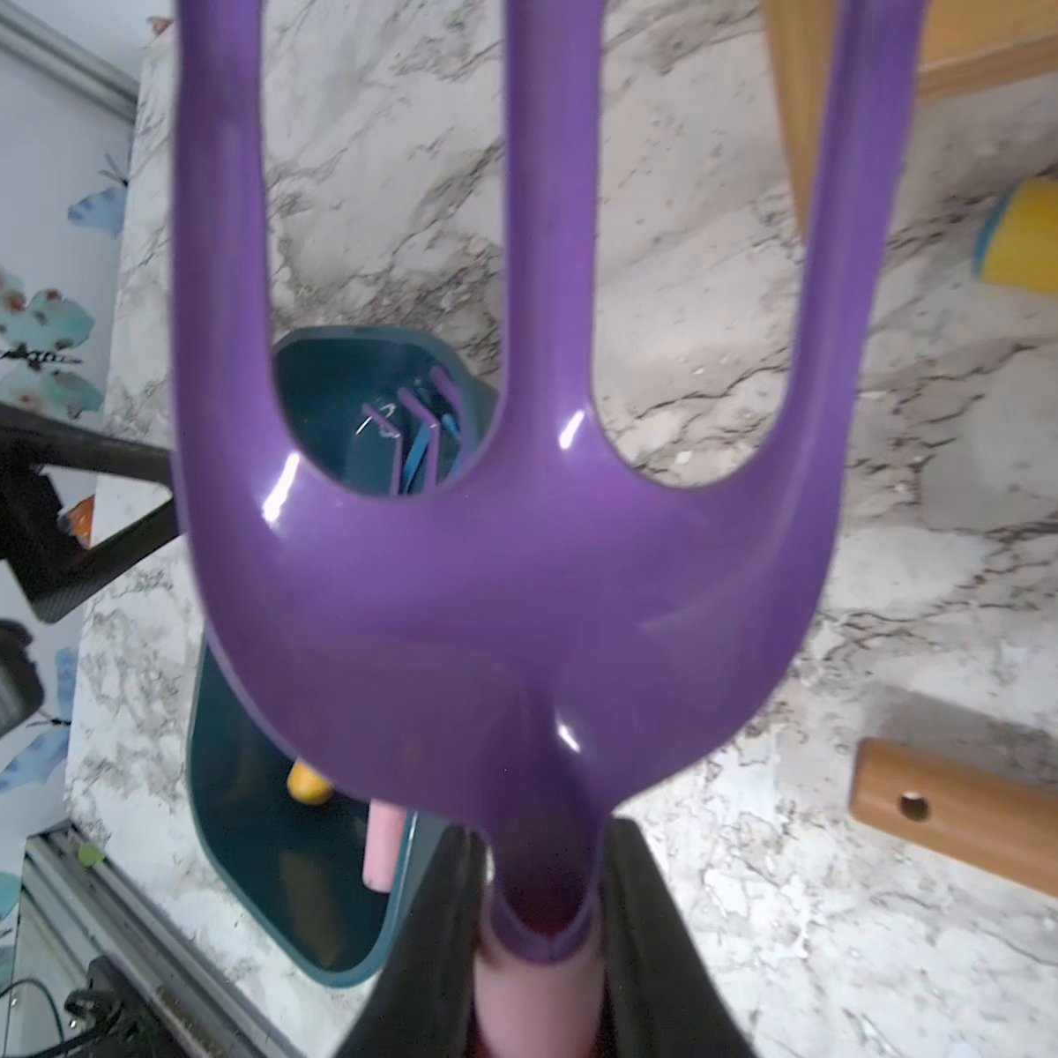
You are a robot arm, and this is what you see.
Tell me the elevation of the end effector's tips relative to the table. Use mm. 138 millimeters
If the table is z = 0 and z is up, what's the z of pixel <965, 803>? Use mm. 23 millimeters
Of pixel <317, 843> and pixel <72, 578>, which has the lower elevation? pixel <317, 843>
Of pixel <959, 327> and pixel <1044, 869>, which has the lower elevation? pixel <959, 327>
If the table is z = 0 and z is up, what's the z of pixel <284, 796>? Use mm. 23 millimeters
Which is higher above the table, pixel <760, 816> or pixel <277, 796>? pixel <277, 796>
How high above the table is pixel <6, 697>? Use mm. 192 millimeters
